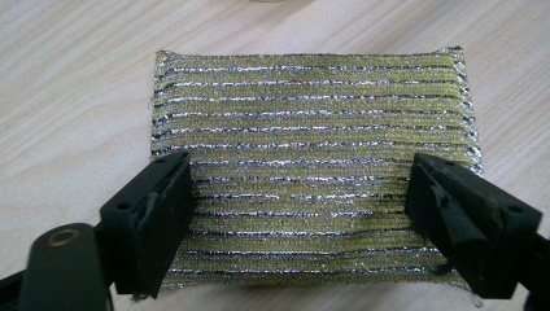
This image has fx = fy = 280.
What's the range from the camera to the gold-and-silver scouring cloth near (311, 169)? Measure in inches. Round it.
About 4 inches.

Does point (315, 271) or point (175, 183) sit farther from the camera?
Point (315, 271).

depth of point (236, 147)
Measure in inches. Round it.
About 5 inches.

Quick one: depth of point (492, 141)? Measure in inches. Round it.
About 5 inches.

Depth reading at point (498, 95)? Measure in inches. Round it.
About 5 inches.

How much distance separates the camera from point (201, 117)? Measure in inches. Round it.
About 5 inches.

